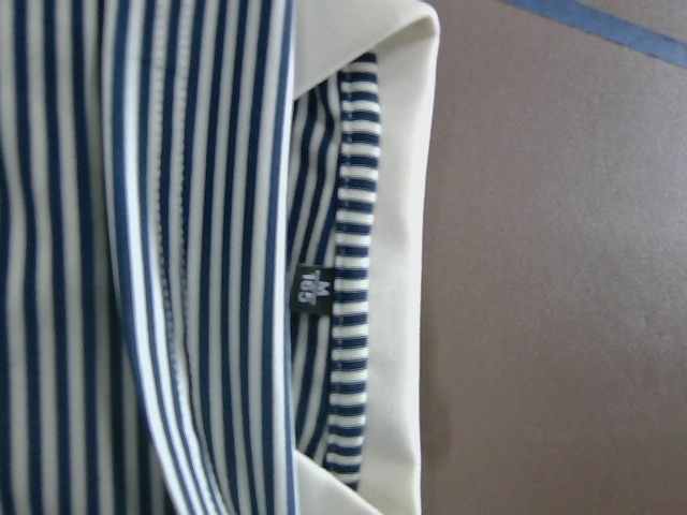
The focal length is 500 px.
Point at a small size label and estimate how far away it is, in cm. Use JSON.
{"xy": [313, 281], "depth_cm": 14.7}
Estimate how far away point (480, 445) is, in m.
0.178
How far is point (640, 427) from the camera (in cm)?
20.5
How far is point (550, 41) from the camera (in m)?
0.185
